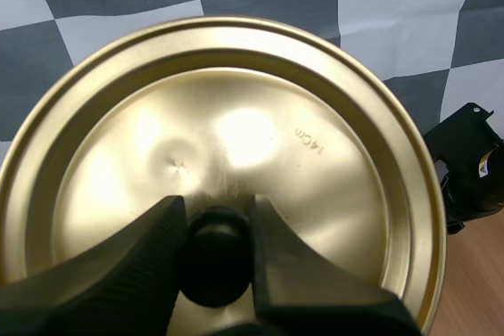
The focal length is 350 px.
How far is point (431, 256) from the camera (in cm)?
14.0
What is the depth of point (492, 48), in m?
0.465
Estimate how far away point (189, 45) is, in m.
0.147
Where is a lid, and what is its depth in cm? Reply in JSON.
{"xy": [210, 110], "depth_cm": 14.9}
